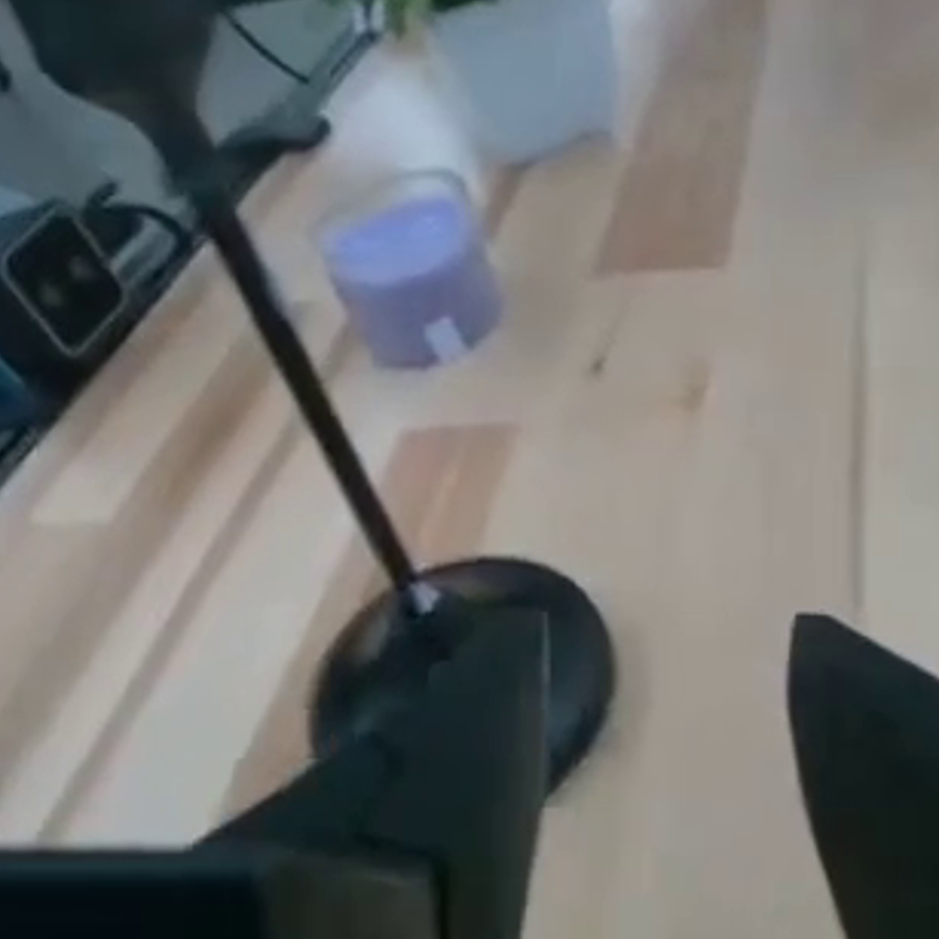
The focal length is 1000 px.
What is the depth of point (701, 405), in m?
0.277
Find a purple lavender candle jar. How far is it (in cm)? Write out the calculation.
Location: (402, 243)
Edge pixels: (348, 306), (482, 238)
Size in the image = √((482 − 348)² + (306 − 238)²) = 150 px
True size ≈ 4.7 cm
Depth = focal length × true size ÷ size in the image = 1000 × 4.7 ÷ 150 = 31.3 cm
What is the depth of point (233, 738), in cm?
23.1
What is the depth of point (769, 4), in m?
0.481
